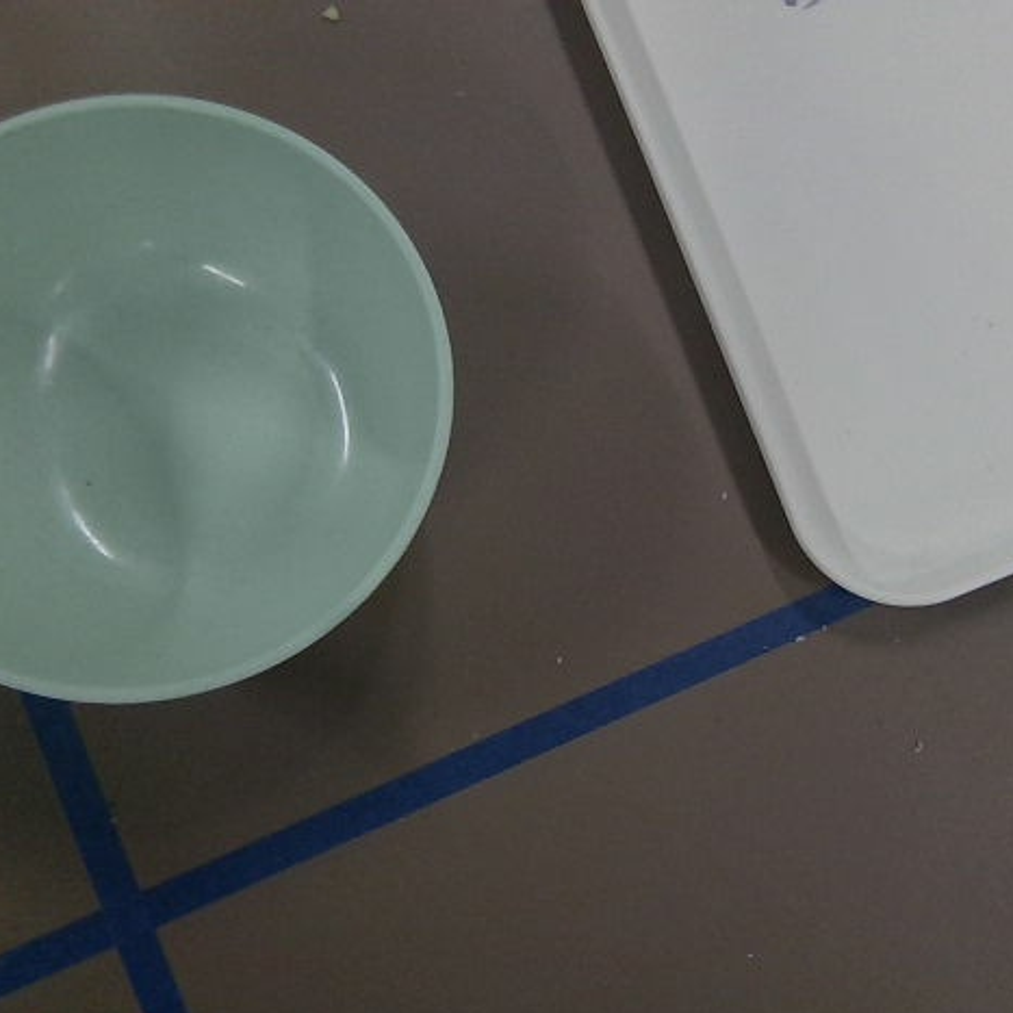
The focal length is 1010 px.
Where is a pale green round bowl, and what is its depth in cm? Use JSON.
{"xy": [168, 389], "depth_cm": 25.7}
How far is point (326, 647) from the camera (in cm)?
26.8
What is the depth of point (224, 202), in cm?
24.1
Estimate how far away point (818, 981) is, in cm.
27.2
